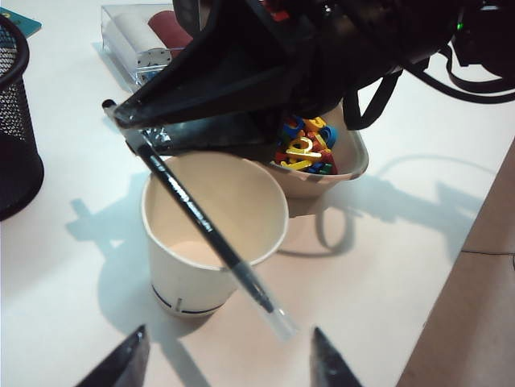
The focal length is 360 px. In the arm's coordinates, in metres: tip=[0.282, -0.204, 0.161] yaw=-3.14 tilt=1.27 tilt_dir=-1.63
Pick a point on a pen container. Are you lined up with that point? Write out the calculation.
Pen container: pixel (20, 161)
Where the gripper would land if lowered straight down: below the picture
Gap right in the picture ≈ -0.129 m
Gap up in the picture ≈ 0.132 m
Picture right, in the arm's axes = (cos(yaw), sin(yaw)) = (cos(-3.14), sin(-3.14)) = (-1.000, -0.002)
Picture up, in the arm's axes = (-sin(yaw), cos(yaw)) = (0.002, -1.000)
Move = gap right * picture right + gap up * picture up = -0.129 * (-1.000, -0.002) + 0.132 * (0.002, -1.000) = (0.129, -0.132) m
Target = tip + move = (0.282, -0.204) + (0.129, -0.132) = (0.411, -0.336) m
Distance to move = sqrt(0.129^2 + (-0.132)^2) = 0.185 m
Lined up (within 0.02 m)? 0.185 >= 0.02, so no
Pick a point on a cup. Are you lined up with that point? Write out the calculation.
Cup: pixel (242, 199)
Where the gripper would land if lowered straight down: below the picture
Gap right in the picture ≈ 0.009 m
Gap up in the picture ≈ 0.110 m
Picture right, in the arm's axes = (cos(yaw), sin(yaw)) = (cos(-3.14), sin(-3.14)) = (-1.000, -0.002)
Picture up, in the arm's axes = (-sin(yaw), cos(yaw)) = (0.002, -1.000)
Move = gap right * picture right + gap up * picture up = 0.009 * (-1.000, -0.002) + 0.110 * (0.002, -1.000) = (-0.009, -0.110) m
Target = tip + move = (0.282, -0.204) + (-0.009, -0.110) = (0.273, -0.314) m
Distance to move = sqrt((-0.009)^2 + (-0.110)^2) = 0.110 m
Lined up (within 0.02 m)? 0.110 >= 0.02, so no
